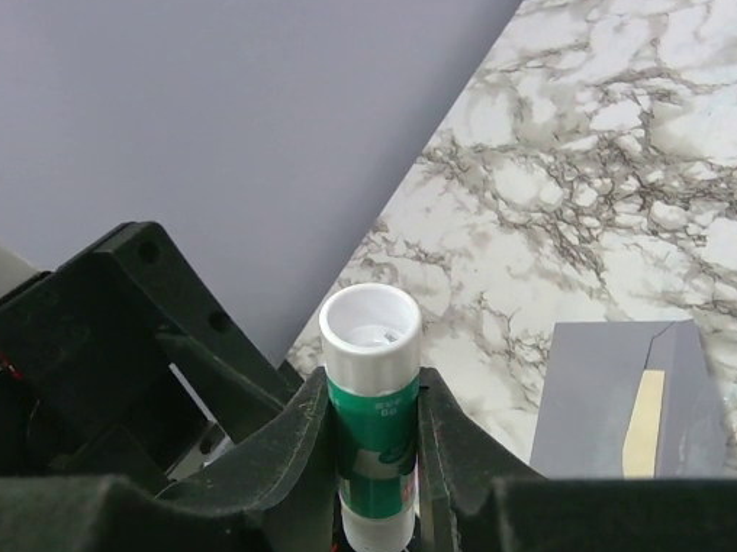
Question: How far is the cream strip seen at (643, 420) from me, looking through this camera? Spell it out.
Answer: forty-three centimetres

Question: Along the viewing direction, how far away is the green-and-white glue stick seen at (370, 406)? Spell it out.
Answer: eleven centimetres

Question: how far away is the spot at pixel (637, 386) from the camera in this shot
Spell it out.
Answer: forty-five centimetres

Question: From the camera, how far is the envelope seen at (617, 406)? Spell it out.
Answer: forty-five centimetres

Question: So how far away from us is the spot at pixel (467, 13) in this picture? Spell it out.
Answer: eighty-two centimetres

